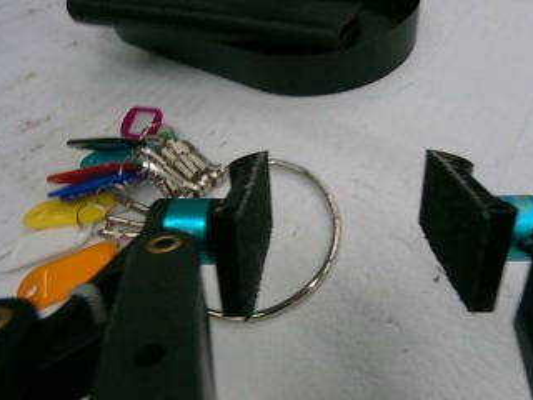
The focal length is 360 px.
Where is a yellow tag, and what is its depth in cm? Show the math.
Location: (57, 212)
Opposite edges: (24, 216), (112, 206)
Size in the image = √((112 − 24)² + (216 − 206)²) = 89 px
True size ≈ 4.8 cm
Depth = focal length × true size / size in the image = 360 × 4.8 / 89 = 19.4 cm
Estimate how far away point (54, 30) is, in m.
0.35
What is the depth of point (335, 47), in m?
0.21
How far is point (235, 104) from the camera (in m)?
0.24
